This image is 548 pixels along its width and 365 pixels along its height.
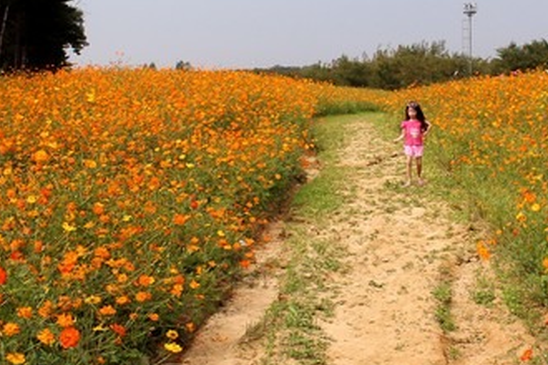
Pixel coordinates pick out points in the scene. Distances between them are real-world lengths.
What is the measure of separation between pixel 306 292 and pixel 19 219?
2300mm

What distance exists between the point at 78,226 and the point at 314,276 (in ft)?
6.78

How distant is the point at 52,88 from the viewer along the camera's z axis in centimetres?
1381

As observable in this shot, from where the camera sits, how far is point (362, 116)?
20.7 meters

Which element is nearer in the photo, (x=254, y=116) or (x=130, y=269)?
(x=130, y=269)

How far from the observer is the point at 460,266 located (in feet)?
23.0

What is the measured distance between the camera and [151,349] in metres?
5.60

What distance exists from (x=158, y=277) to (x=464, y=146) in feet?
21.8

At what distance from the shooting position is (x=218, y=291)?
21.5 ft

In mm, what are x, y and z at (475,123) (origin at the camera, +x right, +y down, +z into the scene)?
(3149, -919, 12008)

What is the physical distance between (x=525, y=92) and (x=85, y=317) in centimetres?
1054

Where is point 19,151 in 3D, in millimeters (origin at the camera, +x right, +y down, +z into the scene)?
(-2801, -337, 9204)

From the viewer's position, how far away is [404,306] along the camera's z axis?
245 inches

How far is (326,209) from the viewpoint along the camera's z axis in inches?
373

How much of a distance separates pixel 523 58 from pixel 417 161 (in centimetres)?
3615

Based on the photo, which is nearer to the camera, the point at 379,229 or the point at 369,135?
the point at 379,229

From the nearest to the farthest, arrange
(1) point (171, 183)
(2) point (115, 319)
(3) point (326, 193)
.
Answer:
(2) point (115, 319) < (1) point (171, 183) < (3) point (326, 193)

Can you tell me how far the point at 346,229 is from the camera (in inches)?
336

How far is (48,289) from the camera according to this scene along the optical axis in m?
4.58

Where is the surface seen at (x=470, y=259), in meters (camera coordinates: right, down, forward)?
(1.83, 0.72, 7.15)

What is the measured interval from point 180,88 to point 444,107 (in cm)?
509

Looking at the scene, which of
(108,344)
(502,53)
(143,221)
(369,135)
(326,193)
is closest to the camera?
(108,344)

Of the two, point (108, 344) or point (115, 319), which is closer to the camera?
point (108, 344)
